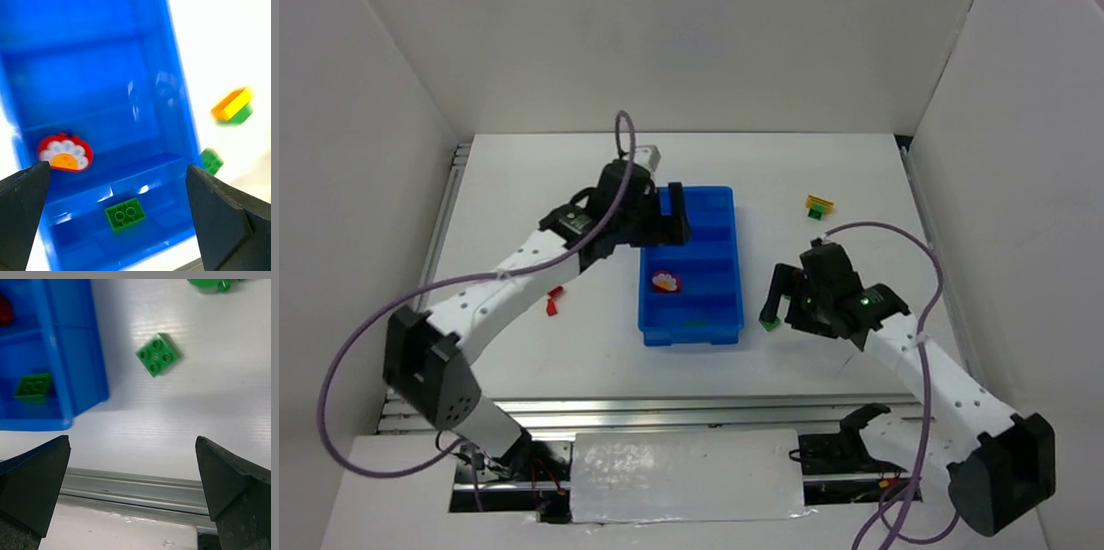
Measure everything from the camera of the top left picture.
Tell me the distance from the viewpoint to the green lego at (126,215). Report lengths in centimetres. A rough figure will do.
34 centimetres
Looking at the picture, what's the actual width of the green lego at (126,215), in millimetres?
48 millimetres
